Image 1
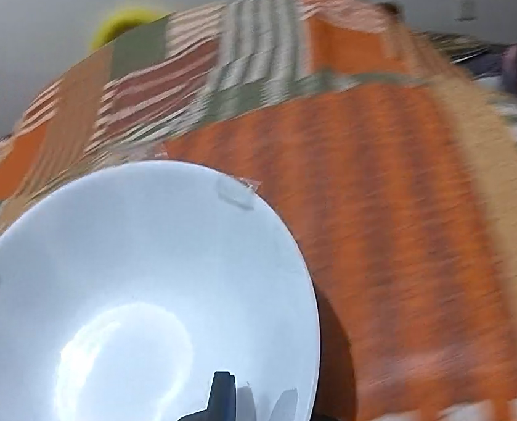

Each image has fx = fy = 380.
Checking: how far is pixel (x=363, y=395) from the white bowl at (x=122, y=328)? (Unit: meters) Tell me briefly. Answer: That's roughly 0.106 metres.
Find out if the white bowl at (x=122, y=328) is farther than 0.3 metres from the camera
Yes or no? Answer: no
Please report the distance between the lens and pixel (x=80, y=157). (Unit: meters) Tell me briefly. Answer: I'd estimate 0.480 metres.
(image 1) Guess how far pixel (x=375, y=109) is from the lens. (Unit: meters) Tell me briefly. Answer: About 0.214 metres.
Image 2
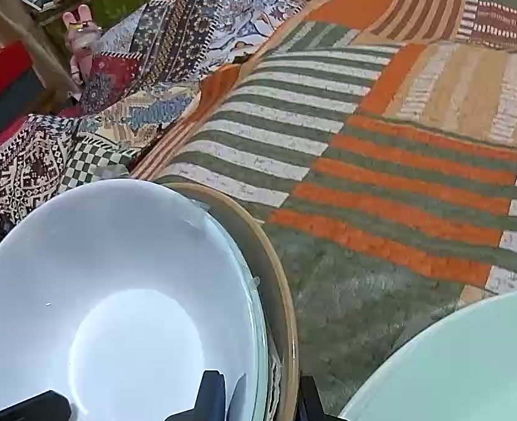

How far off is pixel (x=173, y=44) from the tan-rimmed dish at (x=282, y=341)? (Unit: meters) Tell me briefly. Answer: Around 0.831 metres, point to point.
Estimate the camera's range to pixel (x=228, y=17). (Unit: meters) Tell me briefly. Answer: 0.776 metres, roughly.
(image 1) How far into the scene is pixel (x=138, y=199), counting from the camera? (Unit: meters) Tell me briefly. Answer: Roughly 0.158 metres from the viewpoint.
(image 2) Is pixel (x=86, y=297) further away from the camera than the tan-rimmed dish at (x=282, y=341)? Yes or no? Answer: yes
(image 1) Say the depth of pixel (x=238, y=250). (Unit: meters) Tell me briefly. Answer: Estimated at 0.139 metres.
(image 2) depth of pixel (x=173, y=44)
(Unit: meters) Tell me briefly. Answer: Estimated at 0.794 metres.
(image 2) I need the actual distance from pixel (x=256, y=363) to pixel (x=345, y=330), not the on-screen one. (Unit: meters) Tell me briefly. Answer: Around 0.069 metres.
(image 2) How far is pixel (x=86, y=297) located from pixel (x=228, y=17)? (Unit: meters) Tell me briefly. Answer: Straight line: 0.776 metres.
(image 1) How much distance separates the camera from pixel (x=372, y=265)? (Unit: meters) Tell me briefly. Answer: 0.150 metres from the camera.
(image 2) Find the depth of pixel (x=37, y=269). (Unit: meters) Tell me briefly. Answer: Around 0.153 metres.
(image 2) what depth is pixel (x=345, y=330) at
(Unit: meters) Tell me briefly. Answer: The depth is 0.150 metres.
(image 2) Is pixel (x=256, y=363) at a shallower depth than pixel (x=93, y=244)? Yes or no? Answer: yes
